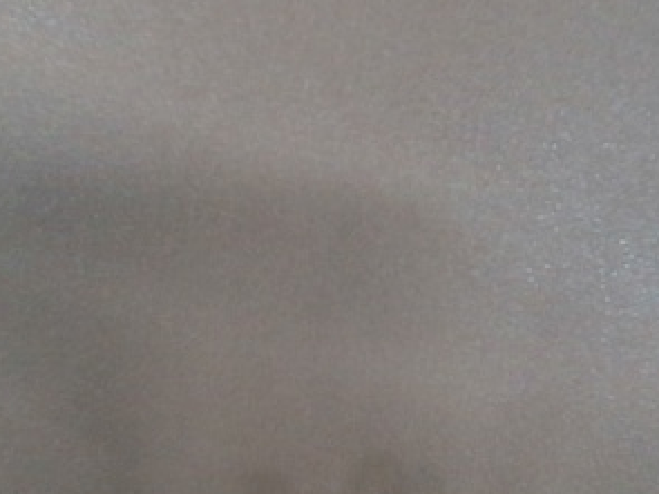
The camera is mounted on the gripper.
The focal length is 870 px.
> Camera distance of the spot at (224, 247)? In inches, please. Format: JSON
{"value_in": 6}
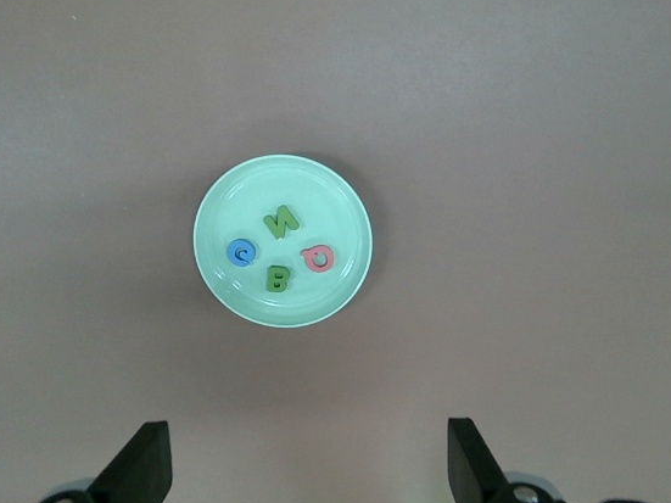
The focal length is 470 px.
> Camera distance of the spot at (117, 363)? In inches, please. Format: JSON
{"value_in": 23}
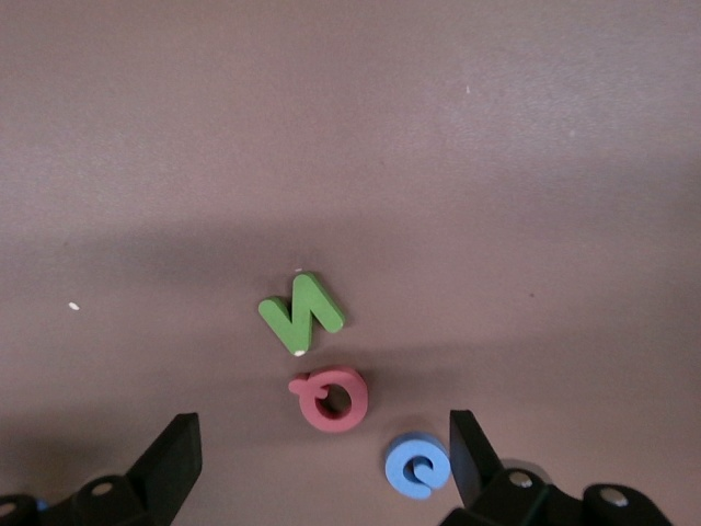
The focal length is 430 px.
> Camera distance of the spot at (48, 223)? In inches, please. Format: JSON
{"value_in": 8}
